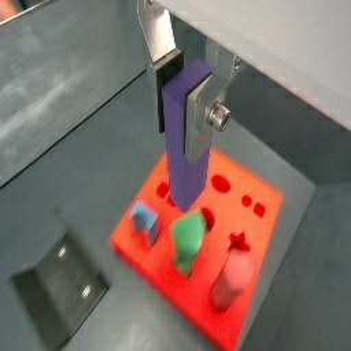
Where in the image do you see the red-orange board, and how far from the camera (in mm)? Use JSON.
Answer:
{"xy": [252, 226], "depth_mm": 376}

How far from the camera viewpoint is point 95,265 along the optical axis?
33.9 cm

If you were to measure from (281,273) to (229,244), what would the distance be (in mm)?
109

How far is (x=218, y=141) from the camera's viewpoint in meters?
0.519

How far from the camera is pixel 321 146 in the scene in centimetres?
43.4

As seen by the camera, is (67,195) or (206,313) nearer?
(206,313)

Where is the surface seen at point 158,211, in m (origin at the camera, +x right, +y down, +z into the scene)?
(-0.024, 0.049, 0.385)

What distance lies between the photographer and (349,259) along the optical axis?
32.4 centimetres

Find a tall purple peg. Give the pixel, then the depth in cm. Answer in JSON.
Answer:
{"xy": [183, 151], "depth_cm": 16.4}

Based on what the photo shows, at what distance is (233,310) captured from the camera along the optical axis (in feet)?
1.045

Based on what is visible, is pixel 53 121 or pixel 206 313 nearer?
pixel 206 313

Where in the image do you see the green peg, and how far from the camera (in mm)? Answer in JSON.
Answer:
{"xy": [187, 240], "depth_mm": 257}

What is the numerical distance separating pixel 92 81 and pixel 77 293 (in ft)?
1.243

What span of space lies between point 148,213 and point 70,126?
314mm

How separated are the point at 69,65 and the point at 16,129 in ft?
0.530

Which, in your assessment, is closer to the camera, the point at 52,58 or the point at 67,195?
the point at 67,195

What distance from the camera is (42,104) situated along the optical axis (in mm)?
488

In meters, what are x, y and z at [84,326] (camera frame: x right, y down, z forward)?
(-0.144, 0.188, 0.350)

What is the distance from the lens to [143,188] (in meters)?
0.404

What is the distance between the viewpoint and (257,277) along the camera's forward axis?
33.9 centimetres
